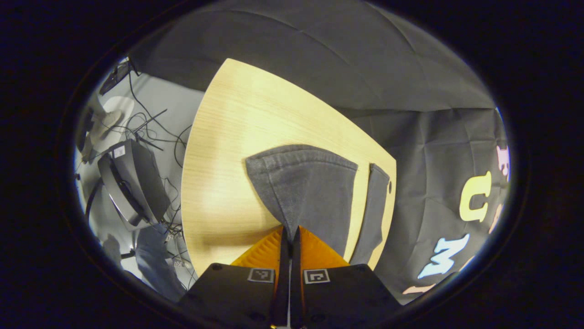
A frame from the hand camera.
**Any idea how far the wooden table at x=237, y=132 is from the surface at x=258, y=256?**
14.4 centimeters

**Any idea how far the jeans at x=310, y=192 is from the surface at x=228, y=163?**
13.4 centimeters

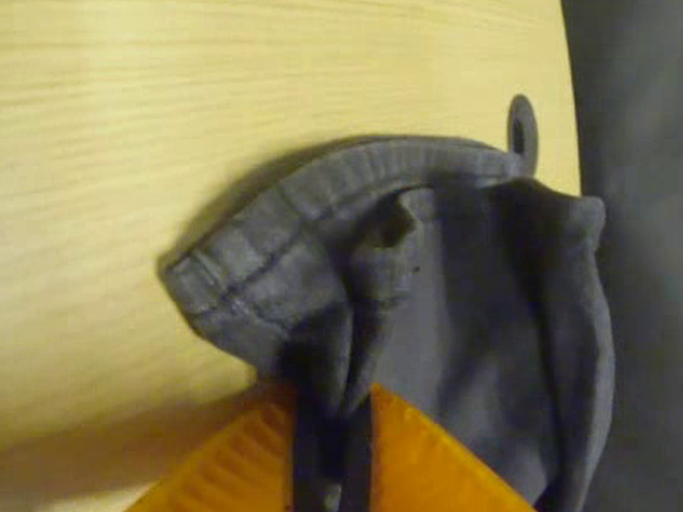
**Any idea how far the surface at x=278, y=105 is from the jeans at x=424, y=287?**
9.2 centimeters

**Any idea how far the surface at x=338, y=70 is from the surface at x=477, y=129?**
13.6 centimeters

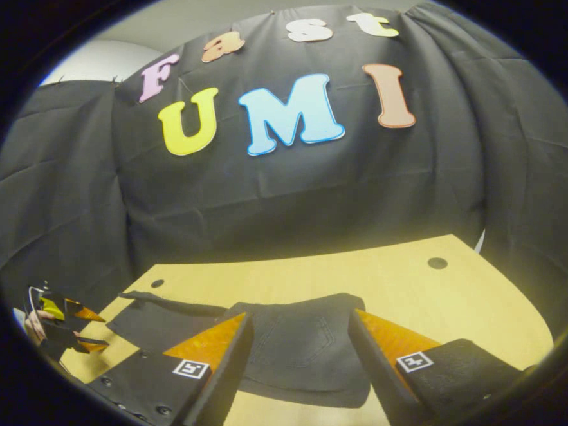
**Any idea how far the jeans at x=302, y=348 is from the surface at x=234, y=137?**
69.3 centimeters

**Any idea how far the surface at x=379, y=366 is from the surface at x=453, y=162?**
78.5 centimeters

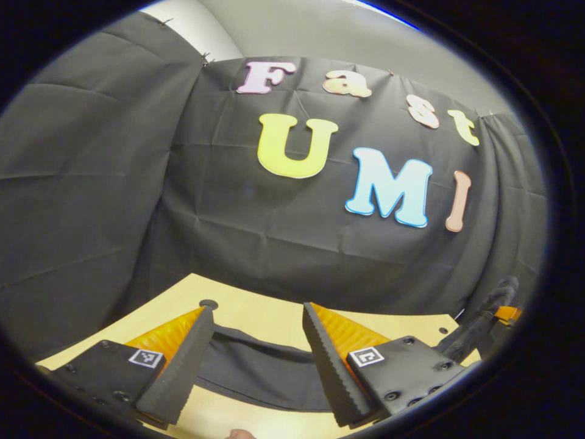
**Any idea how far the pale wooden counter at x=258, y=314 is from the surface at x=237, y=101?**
116.5 centimeters

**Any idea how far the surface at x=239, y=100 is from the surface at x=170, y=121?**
44.3 centimeters

